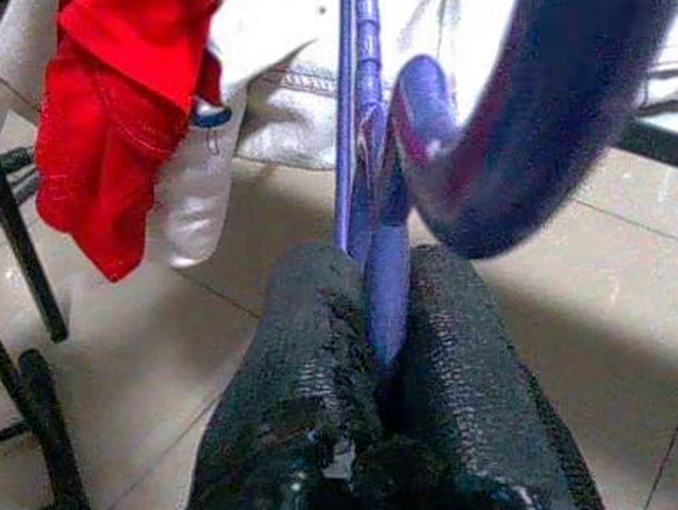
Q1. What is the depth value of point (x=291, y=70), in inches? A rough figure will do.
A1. About 13 in

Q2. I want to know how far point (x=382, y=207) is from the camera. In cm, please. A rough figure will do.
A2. About 7 cm

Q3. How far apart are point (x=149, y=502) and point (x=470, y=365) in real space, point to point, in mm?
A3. About 892 mm

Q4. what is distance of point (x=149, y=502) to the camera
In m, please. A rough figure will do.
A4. About 0.87 m

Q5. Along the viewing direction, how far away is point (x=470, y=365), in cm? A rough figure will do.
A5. About 7 cm

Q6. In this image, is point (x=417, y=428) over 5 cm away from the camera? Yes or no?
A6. Yes

